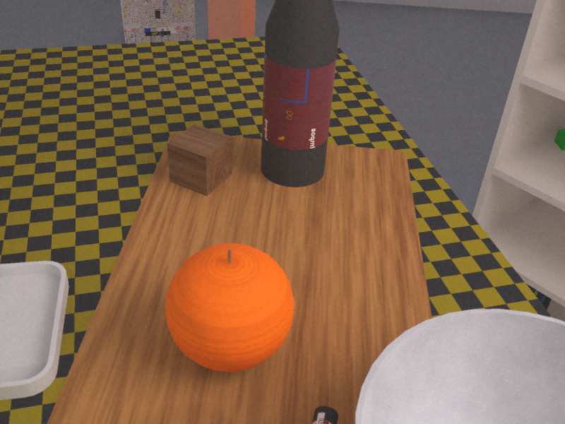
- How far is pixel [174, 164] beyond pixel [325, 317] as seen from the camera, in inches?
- 4.2 in
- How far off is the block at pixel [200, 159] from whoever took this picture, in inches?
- 20.7 in
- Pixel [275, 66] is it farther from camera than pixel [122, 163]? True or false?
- false
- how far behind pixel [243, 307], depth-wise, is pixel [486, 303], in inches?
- 4.1 in
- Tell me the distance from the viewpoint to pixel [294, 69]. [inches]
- 19.4 in
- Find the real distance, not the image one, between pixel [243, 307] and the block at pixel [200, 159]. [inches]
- 8.0 in
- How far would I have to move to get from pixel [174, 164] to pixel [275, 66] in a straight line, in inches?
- 4.9 in
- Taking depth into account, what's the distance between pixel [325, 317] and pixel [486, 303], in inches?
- 4.8 in
